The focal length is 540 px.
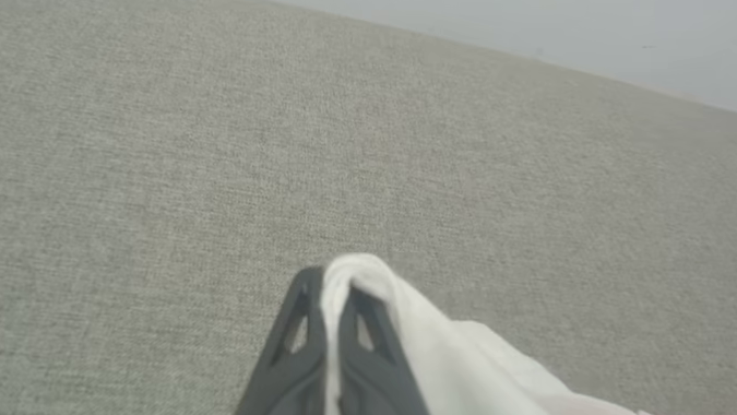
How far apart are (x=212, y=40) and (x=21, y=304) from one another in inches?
7.23

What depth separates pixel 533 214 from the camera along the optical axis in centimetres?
24.0

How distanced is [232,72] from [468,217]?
13.8 cm

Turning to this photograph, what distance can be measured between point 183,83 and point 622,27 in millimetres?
488

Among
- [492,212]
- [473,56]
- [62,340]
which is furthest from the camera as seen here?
[473,56]

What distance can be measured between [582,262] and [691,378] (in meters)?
0.058

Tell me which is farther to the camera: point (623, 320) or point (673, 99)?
point (673, 99)

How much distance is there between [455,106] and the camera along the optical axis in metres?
0.299

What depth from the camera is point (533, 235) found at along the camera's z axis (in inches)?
9.05

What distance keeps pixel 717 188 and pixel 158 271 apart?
0.297m

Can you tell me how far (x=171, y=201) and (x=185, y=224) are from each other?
12mm

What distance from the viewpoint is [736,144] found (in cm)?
36.1

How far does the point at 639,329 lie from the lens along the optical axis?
20.6 centimetres

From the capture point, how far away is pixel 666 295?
22.4 centimetres

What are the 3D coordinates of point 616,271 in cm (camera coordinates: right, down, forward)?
(10.4, 2.7, 22.7)

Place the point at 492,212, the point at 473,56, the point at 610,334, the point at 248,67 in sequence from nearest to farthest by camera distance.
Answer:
the point at 610,334 → the point at 492,212 → the point at 248,67 → the point at 473,56

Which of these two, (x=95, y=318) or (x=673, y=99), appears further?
(x=673, y=99)

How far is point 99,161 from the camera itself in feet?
0.650

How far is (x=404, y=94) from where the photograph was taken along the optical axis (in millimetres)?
294

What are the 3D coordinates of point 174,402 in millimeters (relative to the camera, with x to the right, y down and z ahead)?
(-53, 53, 141)

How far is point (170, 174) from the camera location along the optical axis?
202 mm

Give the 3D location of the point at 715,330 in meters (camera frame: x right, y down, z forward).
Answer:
(0.140, 0.050, 0.216)
